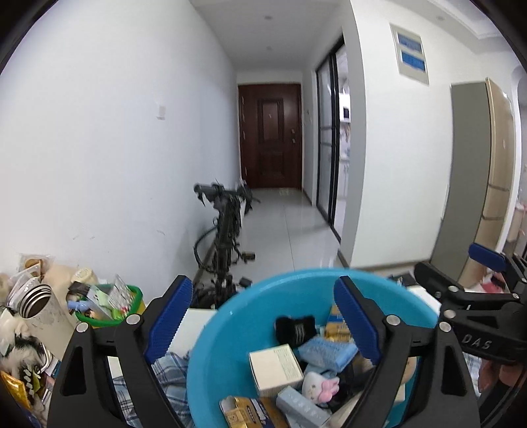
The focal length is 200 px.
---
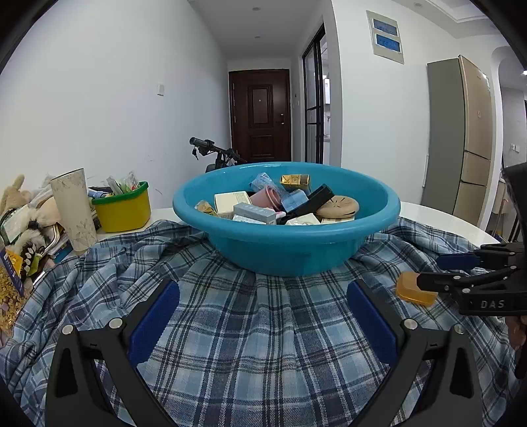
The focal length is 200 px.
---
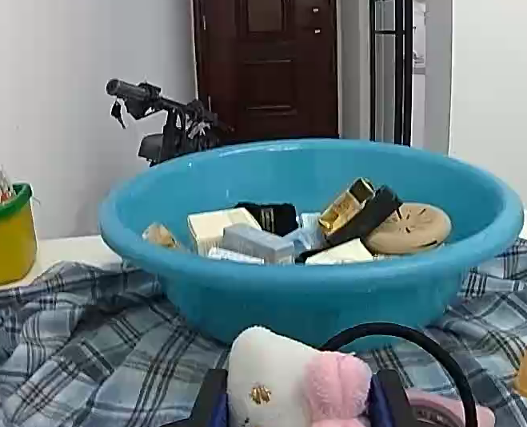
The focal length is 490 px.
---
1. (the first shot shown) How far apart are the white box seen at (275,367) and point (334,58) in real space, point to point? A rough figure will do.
2622 mm.
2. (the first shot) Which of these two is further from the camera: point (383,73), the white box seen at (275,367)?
Point (383,73).
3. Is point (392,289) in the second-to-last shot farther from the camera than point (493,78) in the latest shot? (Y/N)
N.
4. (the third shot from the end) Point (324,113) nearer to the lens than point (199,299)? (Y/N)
N.
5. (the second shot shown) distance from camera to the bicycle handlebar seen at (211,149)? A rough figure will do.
909 mm.
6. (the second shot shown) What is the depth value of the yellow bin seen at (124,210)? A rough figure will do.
355 mm.
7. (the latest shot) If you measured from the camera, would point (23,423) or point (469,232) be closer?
Point (23,423).
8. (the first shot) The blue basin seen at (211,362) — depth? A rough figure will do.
185 mm.
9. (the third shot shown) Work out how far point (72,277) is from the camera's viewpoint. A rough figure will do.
431 mm.
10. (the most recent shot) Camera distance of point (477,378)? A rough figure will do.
292 mm.
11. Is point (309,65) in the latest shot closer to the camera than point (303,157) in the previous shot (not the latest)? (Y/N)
N.
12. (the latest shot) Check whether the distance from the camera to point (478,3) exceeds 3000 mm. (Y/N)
N.
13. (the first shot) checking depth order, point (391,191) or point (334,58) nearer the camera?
Point (391,191).
